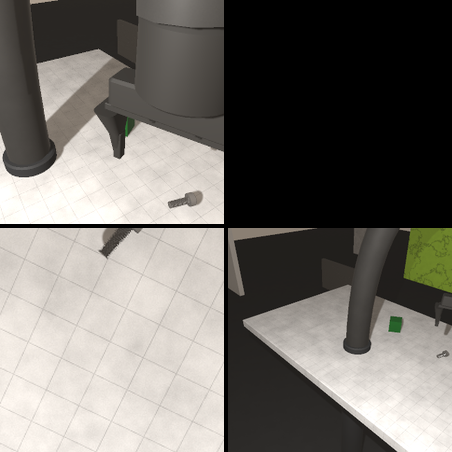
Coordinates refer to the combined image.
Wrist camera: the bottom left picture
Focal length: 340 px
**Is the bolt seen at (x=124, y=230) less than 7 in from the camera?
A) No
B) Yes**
A

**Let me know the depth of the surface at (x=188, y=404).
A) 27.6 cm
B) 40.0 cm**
A

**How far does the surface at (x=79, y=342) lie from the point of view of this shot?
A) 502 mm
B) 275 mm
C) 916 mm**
B

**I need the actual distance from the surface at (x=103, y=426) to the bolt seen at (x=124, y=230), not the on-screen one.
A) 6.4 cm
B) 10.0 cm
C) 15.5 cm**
C

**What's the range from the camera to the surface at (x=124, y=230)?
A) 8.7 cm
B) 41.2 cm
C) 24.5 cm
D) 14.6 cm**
C

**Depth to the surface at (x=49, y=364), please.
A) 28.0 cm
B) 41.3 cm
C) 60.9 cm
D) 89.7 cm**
A

